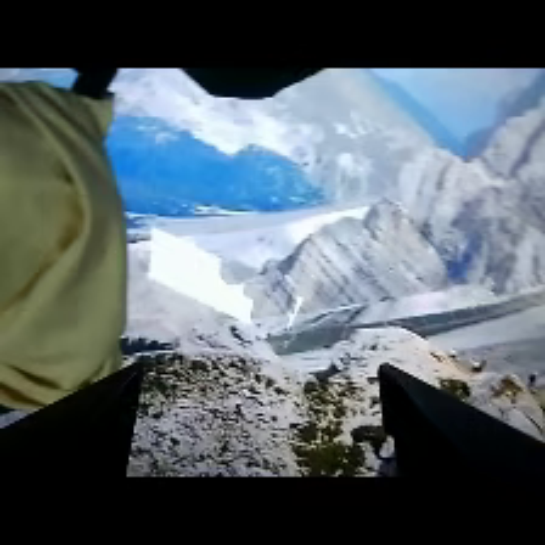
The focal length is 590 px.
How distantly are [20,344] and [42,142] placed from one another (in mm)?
129

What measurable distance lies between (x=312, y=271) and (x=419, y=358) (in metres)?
0.103

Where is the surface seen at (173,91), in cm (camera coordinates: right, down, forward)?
(-5.8, -13.9, 42.3)

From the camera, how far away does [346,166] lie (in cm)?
42.7

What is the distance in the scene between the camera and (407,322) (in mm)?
433

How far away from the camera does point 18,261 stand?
0.368 meters

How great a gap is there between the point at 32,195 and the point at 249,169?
15.1 cm

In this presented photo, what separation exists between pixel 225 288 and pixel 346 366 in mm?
107

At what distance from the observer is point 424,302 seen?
0.432m

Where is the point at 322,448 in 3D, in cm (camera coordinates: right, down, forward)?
(5.1, 12.5, 43.7)

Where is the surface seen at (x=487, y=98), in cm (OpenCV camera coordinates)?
(16.9, -13.3, 42.2)

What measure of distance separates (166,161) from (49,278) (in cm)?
12.3

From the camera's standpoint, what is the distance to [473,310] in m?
0.432

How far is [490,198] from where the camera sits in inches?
16.78

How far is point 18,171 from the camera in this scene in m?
0.362

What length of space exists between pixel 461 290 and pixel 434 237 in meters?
0.044

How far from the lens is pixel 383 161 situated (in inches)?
16.79

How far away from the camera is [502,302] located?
16.97 inches
